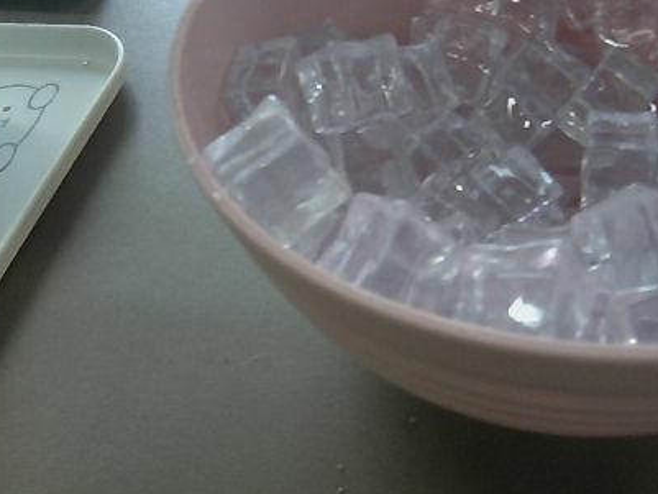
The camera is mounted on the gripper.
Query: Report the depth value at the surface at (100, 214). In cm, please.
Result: Maybe 29.1 cm.
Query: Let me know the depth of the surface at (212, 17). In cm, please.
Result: The depth is 19.5 cm.
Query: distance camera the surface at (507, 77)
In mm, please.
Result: Close to 230 mm.
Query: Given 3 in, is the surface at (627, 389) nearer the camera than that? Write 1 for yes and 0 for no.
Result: 0
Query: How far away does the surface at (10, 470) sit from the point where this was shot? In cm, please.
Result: 22.5 cm or so.
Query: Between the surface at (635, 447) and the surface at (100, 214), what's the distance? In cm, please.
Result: ~20.2 cm
